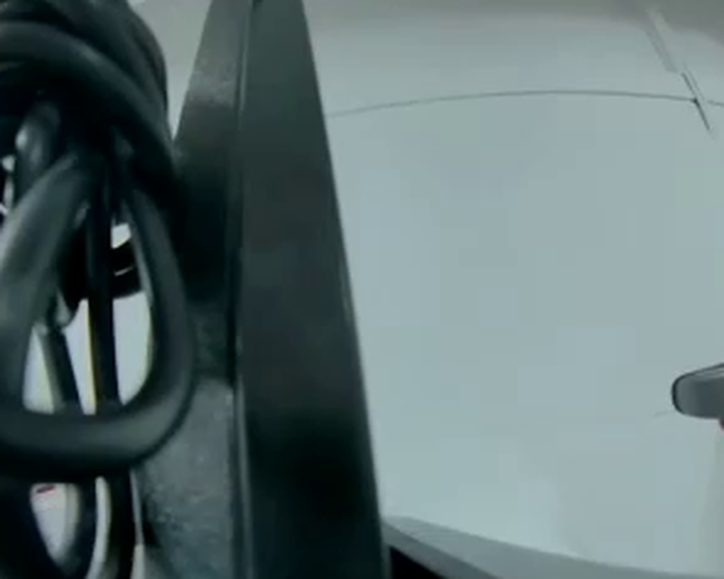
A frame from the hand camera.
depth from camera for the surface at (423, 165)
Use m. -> approximately 1.18 metres
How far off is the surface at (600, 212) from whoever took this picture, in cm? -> approximately 107 centimetres
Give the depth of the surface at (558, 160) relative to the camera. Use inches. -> approximately 44 inches
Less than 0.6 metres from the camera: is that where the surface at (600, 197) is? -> no
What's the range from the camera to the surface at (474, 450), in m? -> approximately 0.97 metres
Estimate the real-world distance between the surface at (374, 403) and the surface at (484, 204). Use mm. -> approximately 690 millimetres
